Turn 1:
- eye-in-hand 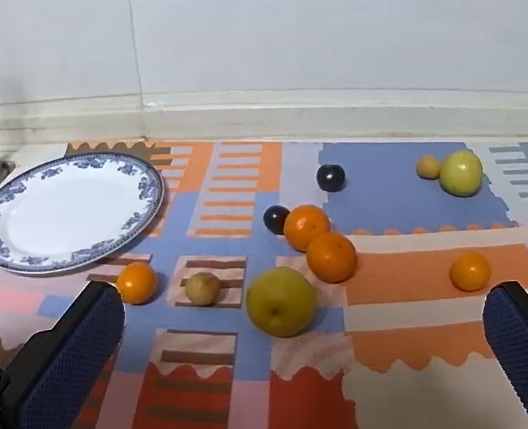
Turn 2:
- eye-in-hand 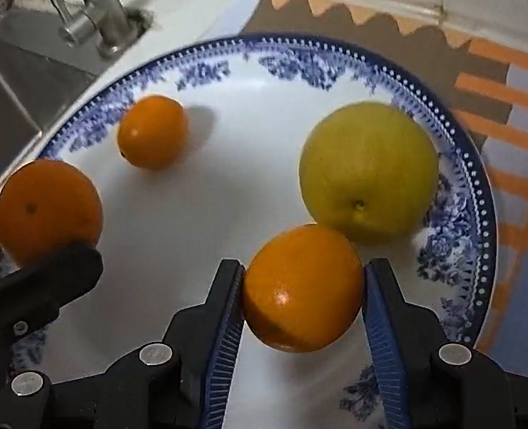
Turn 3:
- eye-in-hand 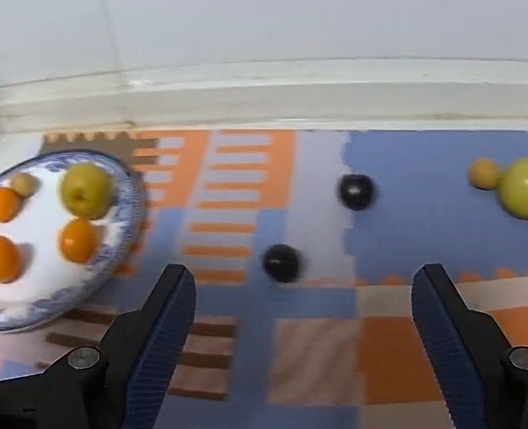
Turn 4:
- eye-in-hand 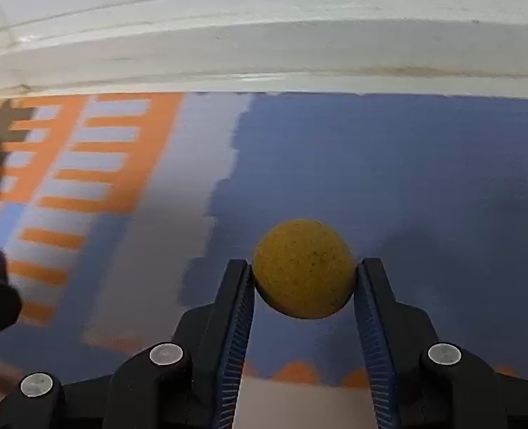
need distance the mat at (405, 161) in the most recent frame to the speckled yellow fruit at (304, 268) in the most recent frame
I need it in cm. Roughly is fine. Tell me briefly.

Close to 14 cm.

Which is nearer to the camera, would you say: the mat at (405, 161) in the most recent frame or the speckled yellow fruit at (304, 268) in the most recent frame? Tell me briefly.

The speckled yellow fruit, it seems.

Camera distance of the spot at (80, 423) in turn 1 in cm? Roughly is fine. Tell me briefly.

Depth: 25 cm.

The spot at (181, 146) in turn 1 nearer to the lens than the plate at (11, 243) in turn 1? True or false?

false

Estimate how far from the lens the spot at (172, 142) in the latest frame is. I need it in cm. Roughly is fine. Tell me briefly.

28 cm, roughly.

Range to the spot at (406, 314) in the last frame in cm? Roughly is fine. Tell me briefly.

That's 9 cm.

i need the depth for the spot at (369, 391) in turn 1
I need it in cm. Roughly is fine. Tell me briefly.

Roughly 27 cm.

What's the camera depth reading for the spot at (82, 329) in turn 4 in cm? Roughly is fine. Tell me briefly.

Around 20 cm.

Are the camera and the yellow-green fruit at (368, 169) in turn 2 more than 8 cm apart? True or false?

true

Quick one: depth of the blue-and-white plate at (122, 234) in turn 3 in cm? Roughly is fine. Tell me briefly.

Estimated at 34 cm.

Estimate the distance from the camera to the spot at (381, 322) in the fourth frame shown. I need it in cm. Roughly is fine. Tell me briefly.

Depth: 9 cm.

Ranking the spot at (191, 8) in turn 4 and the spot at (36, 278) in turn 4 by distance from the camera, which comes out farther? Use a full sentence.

The spot at (191, 8) in turn 4 is the more distant one.

